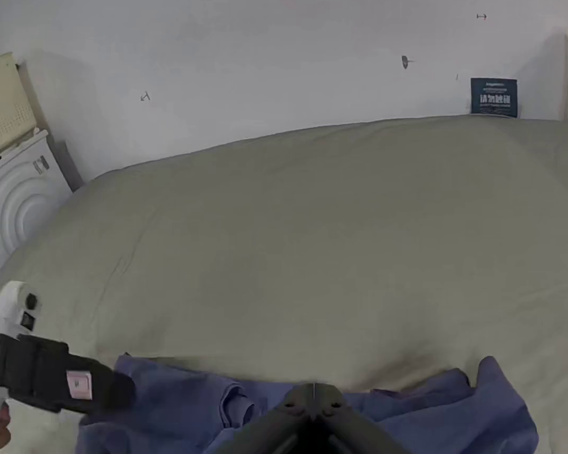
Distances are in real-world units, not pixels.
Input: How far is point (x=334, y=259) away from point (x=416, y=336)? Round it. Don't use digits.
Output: Sixteen centimetres
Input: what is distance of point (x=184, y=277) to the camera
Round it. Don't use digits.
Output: Forty-five centimetres
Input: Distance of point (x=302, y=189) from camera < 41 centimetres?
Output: No
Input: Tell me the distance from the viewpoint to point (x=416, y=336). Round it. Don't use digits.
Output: Twenty-seven centimetres
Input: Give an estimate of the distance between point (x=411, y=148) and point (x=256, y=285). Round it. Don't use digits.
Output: Fifty centimetres
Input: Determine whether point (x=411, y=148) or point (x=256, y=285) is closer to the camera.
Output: Point (x=256, y=285)
